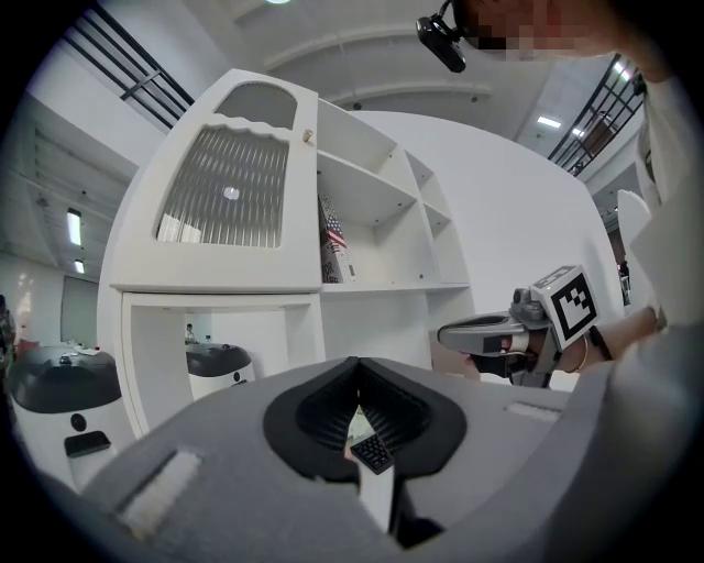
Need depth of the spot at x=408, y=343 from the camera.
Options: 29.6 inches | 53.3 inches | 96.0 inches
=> 29.6 inches
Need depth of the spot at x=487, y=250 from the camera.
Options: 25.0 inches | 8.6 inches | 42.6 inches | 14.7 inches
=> 25.0 inches
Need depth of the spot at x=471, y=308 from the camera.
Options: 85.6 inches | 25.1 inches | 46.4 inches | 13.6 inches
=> 25.1 inches
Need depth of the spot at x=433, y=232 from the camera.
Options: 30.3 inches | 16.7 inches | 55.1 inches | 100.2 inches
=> 30.3 inches
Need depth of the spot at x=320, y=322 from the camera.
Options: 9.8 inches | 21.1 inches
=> 9.8 inches
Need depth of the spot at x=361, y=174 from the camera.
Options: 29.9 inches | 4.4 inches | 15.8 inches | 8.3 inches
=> 15.8 inches
